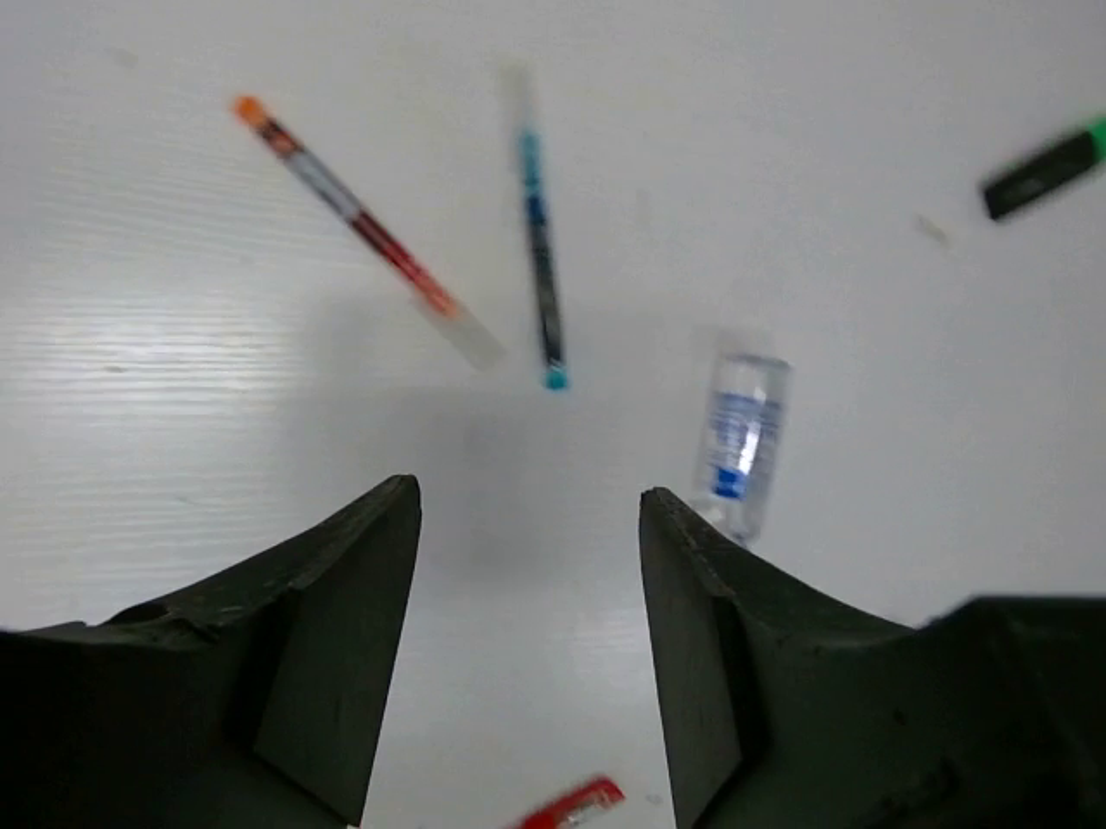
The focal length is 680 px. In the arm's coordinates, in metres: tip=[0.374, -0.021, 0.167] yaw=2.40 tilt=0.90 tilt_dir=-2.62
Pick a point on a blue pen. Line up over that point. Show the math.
Blue pen: at (515, 76)
Where the gripper would land: (413, 447)
Gap right in the picture ≈ 0.042 m
Gap up in the picture ≈ 0.162 m
Picture right, in the arm's axes = (cos(yaw), sin(yaw)) = (cos(2.40), sin(2.40)) = (-0.737, 0.675)
Picture up, in the arm's axes = (-sin(yaw), cos(yaw)) = (-0.675, -0.737)
Move = gap right · picture right + gap up · picture up = 0.042 · (-0.737, 0.675) + 0.162 · (-0.675, -0.737) = (-0.140, -0.091) m
New position = tip + move = (0.374, -0.021) + (-0.140, -0.091) = (0.234, -0.112) m
Length of the move = √((-0.140)² + (-0.091)²) = 0.167 m
Lined up already (within 0.02 m)? 0.167 ≥ 0.02, so no
